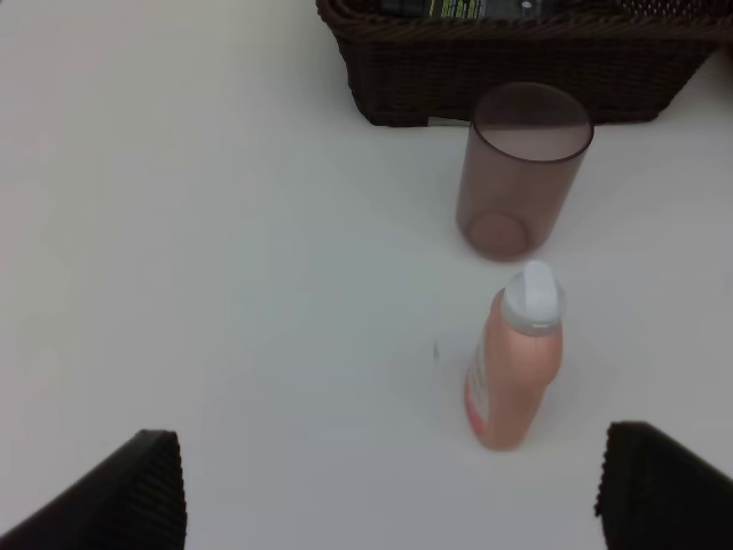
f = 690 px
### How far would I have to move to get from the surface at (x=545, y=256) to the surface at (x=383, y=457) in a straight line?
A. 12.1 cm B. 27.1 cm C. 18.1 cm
C. 18.1 cm

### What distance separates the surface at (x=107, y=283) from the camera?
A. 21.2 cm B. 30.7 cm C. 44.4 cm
C. 44.4 cm

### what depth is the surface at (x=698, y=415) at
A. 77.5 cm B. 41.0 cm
B. 41.0 cm

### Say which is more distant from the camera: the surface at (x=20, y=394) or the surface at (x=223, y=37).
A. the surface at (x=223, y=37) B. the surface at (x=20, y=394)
A. the surface at (x=223, y=37)

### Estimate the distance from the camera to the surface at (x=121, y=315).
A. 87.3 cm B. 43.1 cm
B. 43.1 cm

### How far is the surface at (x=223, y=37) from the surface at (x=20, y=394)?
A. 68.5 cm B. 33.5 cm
B. 33.5 cm

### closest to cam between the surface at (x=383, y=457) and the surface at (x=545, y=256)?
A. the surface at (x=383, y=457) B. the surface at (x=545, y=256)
A. the surface at (x=383, y=457)

